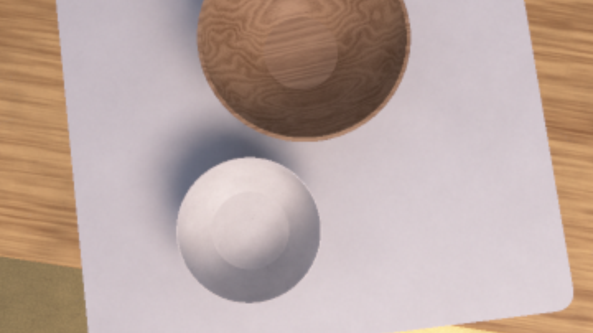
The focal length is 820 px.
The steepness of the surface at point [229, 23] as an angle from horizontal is 49°.
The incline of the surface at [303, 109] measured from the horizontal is 45°.
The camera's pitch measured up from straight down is 5°.
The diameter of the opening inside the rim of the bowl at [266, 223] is 119mm.
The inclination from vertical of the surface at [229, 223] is 90°.
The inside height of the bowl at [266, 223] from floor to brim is 47mm.
